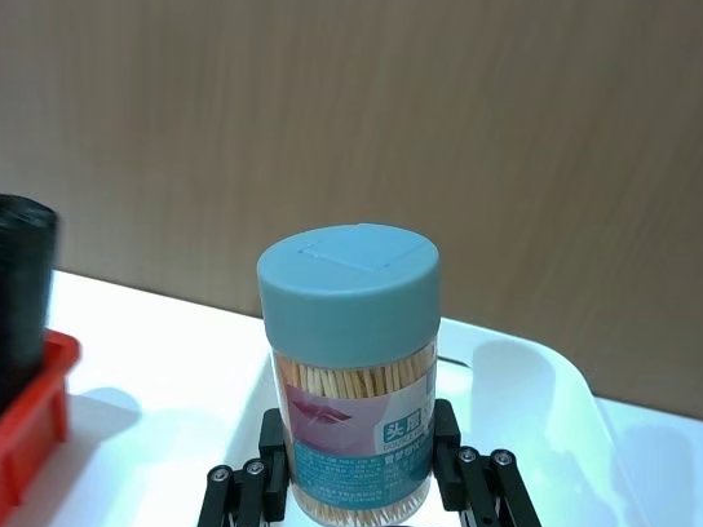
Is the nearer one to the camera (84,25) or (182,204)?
(84,25)

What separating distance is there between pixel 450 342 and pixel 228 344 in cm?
20.9

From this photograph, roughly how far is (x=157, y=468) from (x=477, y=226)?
0.301 meters

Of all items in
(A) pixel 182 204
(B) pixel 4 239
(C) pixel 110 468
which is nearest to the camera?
(B) pixel 4 239

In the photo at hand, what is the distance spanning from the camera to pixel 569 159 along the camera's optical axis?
0.391 m

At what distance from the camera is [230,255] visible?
46.4cm

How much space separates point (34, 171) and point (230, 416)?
0.917 feet

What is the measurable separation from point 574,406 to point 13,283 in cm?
32.3

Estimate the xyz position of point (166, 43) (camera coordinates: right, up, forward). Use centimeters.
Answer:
(-14.0, 16.7, 38.1)

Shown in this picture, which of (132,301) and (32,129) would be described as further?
(132,301)

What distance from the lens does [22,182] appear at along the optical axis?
44.9cm

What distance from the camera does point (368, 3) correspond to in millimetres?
354

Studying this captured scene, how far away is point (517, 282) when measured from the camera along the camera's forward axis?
0.447 meters

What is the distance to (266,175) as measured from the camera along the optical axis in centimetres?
42.3

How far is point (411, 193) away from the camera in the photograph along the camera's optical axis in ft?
1.370

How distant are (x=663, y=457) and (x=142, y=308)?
0.488 meters

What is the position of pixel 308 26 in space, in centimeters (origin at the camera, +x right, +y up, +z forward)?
(-3.1, 17.1, 36.5)

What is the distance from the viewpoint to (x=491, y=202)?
16.29 inches

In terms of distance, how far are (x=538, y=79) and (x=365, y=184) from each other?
150mm

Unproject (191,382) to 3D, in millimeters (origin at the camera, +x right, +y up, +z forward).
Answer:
(-127, -96, 404)

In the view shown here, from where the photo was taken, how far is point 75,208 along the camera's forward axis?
0.456 m

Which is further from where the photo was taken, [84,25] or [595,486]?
[84,25]

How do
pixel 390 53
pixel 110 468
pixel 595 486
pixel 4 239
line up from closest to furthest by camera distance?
pixel 4 239, pixel 595 486, pixel 110 468, pixel 390 53
